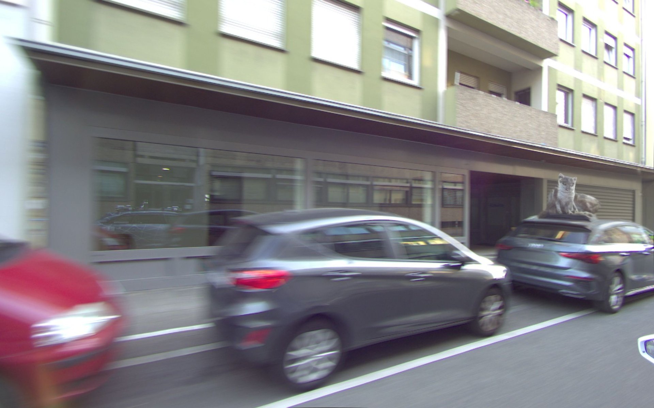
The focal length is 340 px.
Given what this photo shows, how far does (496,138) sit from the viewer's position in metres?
8.48

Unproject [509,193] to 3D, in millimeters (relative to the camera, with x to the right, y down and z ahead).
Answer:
(7431, -515, 13883)

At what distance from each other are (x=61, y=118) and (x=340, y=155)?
15.8 feet

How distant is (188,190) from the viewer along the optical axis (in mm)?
10635

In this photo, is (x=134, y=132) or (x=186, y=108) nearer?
(x=134, y=132)

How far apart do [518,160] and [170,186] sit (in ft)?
36.5

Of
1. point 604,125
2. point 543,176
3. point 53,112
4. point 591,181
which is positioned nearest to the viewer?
point 53,112

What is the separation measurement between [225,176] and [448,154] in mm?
11178

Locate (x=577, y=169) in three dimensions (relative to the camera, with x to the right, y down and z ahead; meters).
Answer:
(9.46, -1.37, 12.81)

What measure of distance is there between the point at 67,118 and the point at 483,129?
9.20 m

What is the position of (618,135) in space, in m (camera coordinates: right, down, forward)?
(12.77, -3.01, 14.85)

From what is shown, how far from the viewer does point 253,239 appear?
3113 mm

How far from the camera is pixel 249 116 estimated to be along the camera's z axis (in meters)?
6.28

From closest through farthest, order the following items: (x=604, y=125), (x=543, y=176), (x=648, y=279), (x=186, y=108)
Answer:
(x=186, y=108) → (x=648, y=279) → (x=543, y=176) → (x=604, y=125)

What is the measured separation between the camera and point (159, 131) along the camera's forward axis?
552cm

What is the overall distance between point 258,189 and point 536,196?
998 cm

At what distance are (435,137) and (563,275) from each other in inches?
170

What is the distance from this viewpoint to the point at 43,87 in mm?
4769

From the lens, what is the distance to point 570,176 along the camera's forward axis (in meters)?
12.6

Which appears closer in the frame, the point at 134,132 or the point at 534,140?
the point at 134,132

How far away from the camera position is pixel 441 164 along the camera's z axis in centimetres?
897

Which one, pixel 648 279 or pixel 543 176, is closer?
pixel 648 279

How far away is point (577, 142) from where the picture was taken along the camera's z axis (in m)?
13.0
